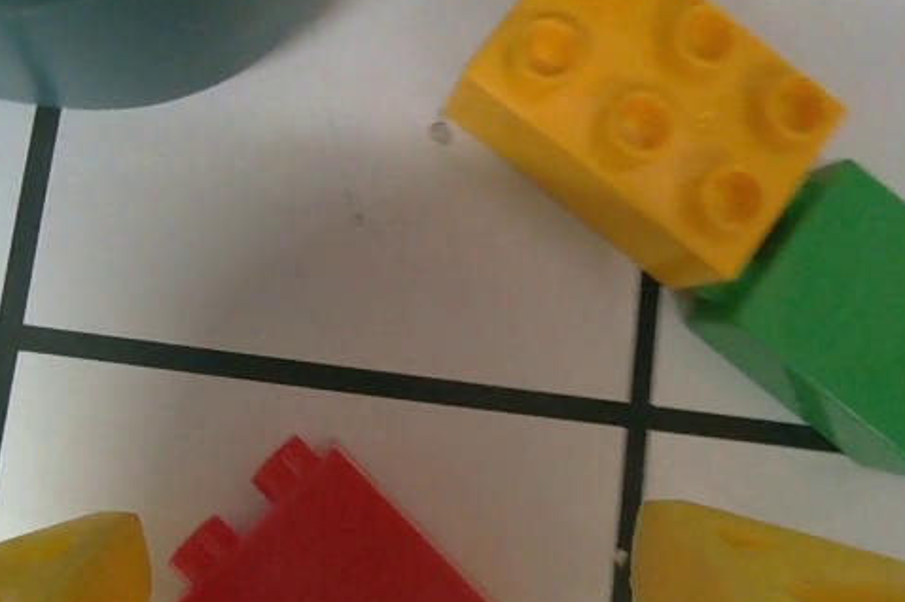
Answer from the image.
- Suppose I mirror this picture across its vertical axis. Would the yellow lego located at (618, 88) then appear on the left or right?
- Left
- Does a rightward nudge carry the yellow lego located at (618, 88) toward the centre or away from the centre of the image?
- Away from the centre
